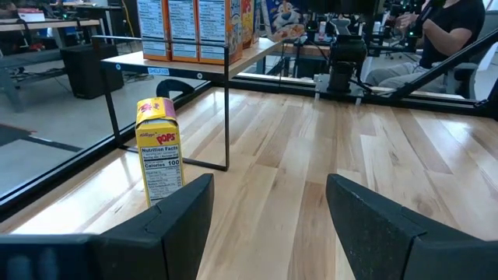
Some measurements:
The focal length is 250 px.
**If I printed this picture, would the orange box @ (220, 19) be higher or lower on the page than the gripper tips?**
higher

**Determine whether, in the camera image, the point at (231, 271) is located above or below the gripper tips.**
below

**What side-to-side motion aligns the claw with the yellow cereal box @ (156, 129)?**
left 10.0 cm

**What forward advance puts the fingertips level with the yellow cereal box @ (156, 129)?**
~13.2 cm

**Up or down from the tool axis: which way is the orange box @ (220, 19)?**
up

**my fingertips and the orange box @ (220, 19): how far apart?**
~28.1 cm

